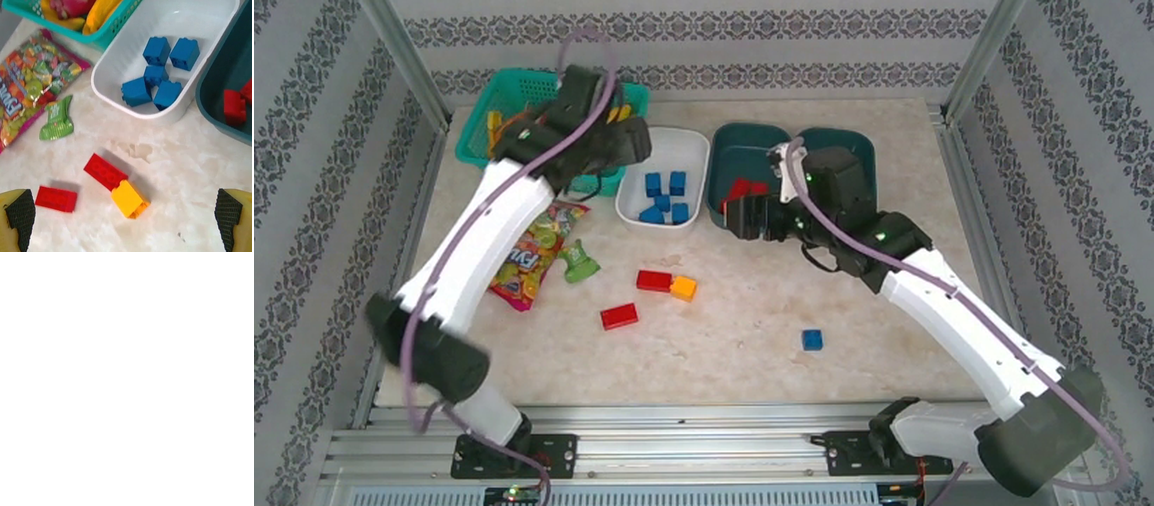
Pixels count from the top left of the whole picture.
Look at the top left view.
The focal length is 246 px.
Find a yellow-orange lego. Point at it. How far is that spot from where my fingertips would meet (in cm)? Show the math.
Where the fingertips would meet: pixel (126, 201), depth ≈ 9.3 cm
Yellow-orange lego: pixel (130, 198), depth ≈ 32.6 cm
Ahead = object depth - fingertip depth = 32.6 - 9.3 = 23.3 cm
Right of the fingertips ≈ 0.8 cm
Down from the fingertips ≈ 8.4 cm
Total distance = √(ahead² + right² + down²) = √(23.3² + 0.8² + 8.4²) = 24.8 cm
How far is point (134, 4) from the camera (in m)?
0.42
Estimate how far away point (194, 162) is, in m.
0.34
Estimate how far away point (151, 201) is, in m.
0.34
